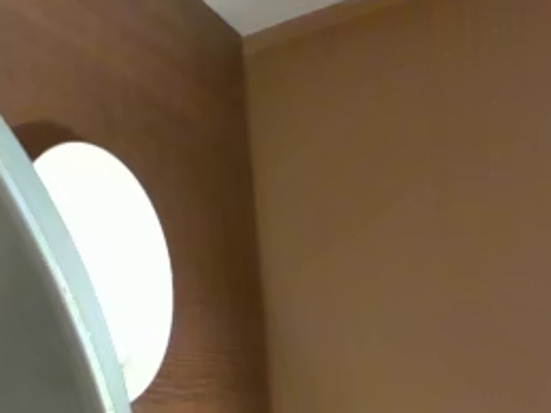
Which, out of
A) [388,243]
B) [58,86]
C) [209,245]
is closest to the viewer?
[58,86]

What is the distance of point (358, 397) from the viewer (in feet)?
2.309

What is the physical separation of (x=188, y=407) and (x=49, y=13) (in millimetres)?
342

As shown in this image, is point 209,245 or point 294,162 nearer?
point 209,245

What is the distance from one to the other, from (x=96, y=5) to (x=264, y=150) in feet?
0.961

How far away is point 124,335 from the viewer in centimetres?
51.1

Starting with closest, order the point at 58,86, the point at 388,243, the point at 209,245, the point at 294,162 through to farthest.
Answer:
1. the point at 58,86
2. the point at 209,245
3. the point at 388,243
4. the point at 294,162

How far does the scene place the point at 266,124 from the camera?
81.5cm

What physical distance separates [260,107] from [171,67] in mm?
173

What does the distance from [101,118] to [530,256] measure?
1.326 ft

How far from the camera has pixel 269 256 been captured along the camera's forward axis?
77.5cm

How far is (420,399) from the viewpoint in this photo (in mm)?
681

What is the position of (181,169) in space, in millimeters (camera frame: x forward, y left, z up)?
(655, 90, 35)

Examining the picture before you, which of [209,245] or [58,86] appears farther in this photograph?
[209,245]

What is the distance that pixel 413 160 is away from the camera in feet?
2.425

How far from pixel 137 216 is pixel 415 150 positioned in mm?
323

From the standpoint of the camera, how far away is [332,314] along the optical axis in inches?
28.84

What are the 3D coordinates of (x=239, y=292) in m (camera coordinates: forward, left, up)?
(0.717, 0.039, -0.089)

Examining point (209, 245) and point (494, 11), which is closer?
point (209, 245)

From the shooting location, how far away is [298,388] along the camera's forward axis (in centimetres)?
72.8

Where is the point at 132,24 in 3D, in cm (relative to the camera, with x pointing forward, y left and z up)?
(62.2, 13.0, 16.5)

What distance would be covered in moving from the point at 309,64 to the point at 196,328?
346 millimetres

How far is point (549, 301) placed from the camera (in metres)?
0.661
